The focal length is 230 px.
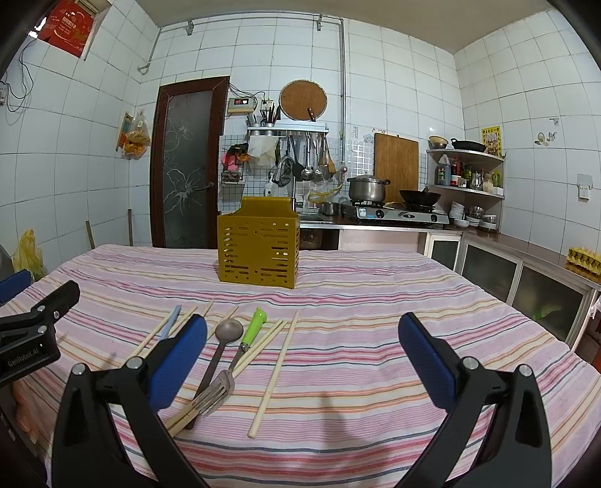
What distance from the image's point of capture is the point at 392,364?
221 mm

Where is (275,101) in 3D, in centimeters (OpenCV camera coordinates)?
(-20.2, -113.4, 154.5)

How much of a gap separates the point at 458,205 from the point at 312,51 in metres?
1.85

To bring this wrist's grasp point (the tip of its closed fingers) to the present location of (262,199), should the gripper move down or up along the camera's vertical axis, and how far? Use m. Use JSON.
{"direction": "up", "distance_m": 0.137}

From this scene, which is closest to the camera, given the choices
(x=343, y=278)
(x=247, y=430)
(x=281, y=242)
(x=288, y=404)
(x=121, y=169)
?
(x=247, y=430)

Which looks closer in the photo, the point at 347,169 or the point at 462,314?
the point at 462,314

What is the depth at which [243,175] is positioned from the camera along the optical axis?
166.7 centimetres

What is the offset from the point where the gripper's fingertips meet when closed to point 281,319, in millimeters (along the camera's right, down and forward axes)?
(-29, 66, 186)

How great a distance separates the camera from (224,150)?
5.257ft

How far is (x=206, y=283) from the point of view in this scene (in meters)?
0.41

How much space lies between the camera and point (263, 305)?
1.140 ft

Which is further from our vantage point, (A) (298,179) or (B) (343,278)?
(A) (298,179)

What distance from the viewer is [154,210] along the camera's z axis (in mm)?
1672

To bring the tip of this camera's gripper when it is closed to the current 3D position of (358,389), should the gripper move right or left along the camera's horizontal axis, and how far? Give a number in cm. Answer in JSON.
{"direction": "right", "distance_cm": 5.4}

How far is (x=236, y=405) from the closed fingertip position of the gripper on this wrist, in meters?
0.12

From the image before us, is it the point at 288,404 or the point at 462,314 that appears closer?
the point at 288,404

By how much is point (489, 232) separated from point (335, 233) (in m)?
1.30

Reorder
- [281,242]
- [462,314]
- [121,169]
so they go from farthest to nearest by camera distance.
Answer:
[121,169]
[281,242]
[462,314]

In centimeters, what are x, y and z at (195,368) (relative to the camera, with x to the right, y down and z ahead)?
(-11.2, 12.9, 20.3)

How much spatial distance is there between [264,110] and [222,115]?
0.33 metres

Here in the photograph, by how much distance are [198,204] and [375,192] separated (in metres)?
1.33

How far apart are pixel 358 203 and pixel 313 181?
1.351ft

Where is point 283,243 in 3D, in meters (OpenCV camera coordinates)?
(-0.033, -0.006, 0.416)

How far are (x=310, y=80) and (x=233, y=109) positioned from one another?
26.10 inches

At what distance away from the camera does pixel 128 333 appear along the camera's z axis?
0.768ft

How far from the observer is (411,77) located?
5.140 feet

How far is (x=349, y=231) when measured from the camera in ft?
4.16
